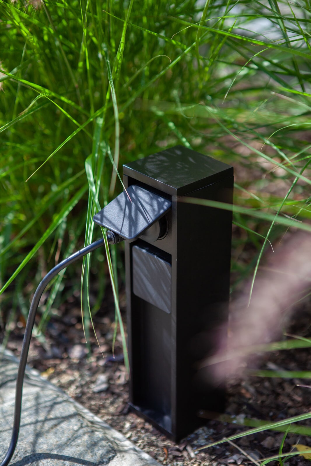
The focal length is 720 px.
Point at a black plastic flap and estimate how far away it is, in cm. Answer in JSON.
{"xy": [133, 212], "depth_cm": 87.4}
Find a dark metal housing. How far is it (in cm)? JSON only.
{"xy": [179, 290], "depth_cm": 91.1}
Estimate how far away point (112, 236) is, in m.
0.884
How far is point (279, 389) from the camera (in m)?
1.095
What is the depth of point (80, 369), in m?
1.183
